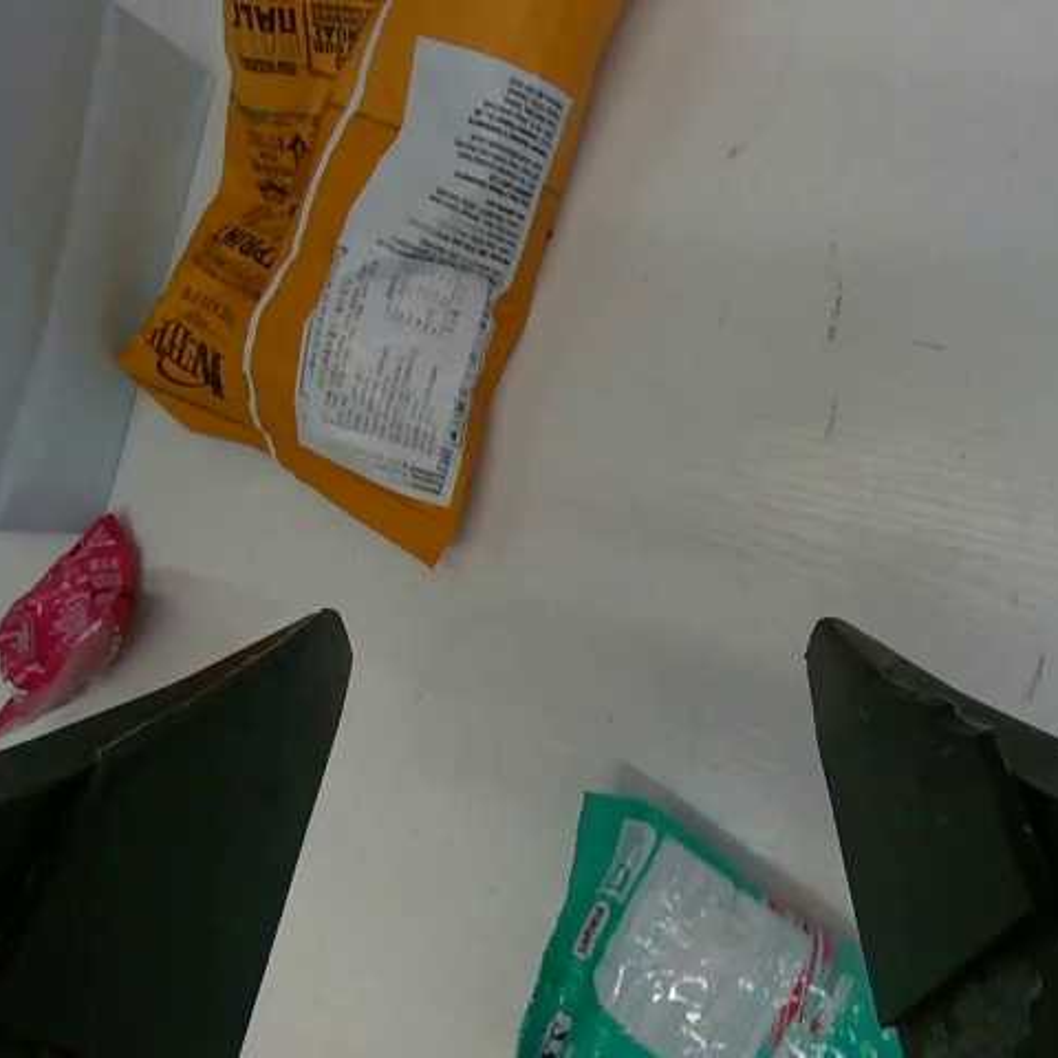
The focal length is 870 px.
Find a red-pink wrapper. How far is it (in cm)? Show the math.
Pixel: (62, 633)
Edge pixels: (6, 612), (82, 686)
Span in the image = √((82 − 6)² + (686 − 612)²) = 106 px
Real span ≈ 4.6 cm
Distance from the camera = focal length × real span ÷ span in the image = 870 × 4.6 ÷ 106 = 37.8 cm
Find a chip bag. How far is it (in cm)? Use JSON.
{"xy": [340, 314], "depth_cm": 29.6}
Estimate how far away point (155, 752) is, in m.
0.088
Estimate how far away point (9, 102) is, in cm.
29.8
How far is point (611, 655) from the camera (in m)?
0.309
